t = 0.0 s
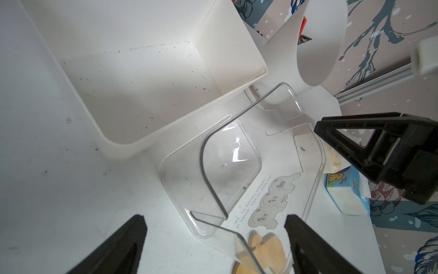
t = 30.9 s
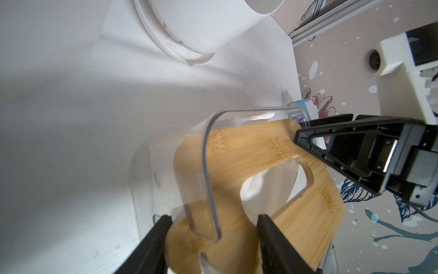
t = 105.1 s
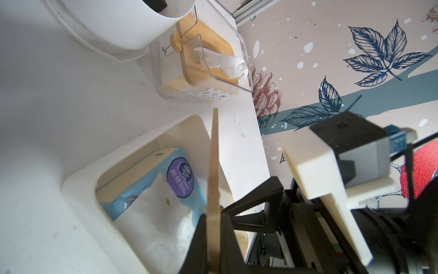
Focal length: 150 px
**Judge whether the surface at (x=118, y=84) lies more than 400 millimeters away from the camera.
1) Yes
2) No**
2) No

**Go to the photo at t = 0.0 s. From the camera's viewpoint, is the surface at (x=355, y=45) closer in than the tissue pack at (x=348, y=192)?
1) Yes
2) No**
2) No

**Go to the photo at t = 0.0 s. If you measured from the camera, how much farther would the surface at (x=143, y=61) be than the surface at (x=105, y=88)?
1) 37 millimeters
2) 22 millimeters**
1) 37 millimeters

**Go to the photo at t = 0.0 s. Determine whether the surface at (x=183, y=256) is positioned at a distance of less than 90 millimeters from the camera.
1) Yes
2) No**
2) No

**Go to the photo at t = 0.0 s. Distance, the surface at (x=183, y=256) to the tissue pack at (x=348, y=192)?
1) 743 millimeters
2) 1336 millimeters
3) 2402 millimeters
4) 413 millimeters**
4) 413 millimeters

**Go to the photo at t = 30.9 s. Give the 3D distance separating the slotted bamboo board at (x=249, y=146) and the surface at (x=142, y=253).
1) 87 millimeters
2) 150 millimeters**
1) 87 millimeters

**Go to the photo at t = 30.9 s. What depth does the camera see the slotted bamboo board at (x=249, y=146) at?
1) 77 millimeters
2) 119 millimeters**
2) 119 millimeters

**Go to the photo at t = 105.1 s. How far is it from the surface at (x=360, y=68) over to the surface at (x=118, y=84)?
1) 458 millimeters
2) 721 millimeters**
2) 721 millimeters

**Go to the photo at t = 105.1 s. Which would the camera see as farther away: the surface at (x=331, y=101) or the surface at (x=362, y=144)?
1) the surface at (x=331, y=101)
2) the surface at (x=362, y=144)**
1) the surface at (x=331, y=101)

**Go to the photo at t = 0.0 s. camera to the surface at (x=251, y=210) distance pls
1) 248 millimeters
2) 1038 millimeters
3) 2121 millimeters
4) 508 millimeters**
1) 248 millimeters

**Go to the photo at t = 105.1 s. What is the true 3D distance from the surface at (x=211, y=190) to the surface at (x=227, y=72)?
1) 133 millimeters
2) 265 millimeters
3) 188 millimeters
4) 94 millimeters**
3) 188 millimeters

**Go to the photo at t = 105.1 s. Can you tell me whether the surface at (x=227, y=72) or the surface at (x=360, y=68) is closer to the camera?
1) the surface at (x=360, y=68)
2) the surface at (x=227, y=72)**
2) the surface at (x=227, y=72)

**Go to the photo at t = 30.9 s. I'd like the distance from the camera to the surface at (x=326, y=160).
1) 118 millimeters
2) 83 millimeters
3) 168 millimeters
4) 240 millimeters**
3) 168 millimeters

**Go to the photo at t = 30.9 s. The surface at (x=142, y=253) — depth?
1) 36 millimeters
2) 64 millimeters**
2) 64 millimeters

